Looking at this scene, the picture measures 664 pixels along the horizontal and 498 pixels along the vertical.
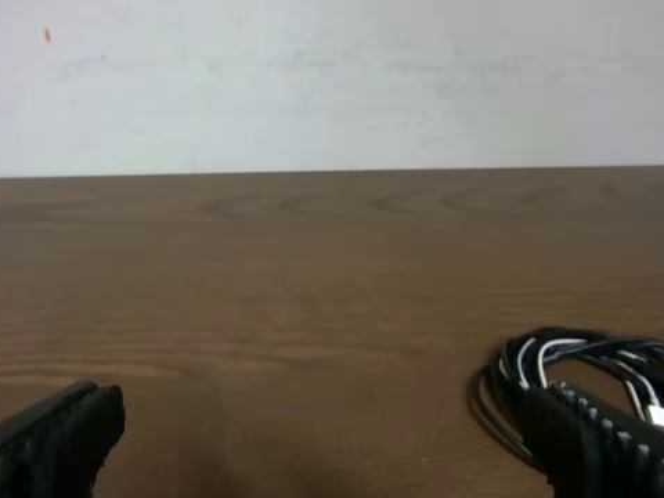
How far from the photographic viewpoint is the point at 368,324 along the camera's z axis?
0.366 meters

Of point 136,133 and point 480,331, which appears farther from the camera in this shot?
point 136,133

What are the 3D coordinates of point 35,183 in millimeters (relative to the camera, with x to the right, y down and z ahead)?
(-368, -81, 548)

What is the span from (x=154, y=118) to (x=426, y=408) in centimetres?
46.5

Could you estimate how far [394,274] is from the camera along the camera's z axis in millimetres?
427

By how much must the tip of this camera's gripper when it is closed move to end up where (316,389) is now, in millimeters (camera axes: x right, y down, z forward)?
(-9, 62, 212)

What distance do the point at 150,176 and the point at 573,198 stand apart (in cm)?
55.6

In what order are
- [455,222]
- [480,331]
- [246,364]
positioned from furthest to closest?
1. [455,222]
2. [480,331]
3. [246,364]

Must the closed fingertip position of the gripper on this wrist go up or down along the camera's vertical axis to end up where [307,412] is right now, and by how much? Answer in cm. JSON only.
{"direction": "down", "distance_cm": 7.2}

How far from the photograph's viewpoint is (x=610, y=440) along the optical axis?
0.069 metres

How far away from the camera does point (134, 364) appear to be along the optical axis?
1.035ft

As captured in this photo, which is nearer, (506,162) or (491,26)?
(491,26)

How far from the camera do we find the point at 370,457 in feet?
0.874

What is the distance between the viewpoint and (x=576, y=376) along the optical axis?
328mm

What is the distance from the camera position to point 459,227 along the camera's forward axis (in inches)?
20.11

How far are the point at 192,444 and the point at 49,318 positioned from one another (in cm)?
17.5

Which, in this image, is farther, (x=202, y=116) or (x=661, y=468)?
(x=202, y=116)

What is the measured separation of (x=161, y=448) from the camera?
0.263m

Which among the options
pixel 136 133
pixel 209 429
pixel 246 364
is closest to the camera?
pixel 209 429

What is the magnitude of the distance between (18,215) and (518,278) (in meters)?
0.526

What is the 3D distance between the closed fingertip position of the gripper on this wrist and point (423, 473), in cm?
19.9

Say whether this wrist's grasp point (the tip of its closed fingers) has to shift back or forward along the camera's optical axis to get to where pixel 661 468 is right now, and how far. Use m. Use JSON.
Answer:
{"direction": "back", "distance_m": 0.034}

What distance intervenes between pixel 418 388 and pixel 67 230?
383 mm

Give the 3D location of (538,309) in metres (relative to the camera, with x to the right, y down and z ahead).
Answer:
(0.181, 0.053, 0.394)

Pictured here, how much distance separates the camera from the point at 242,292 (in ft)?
1.286

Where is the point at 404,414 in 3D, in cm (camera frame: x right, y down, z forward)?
(4.7, 10.8, 29.3)

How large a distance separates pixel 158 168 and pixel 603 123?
639mm
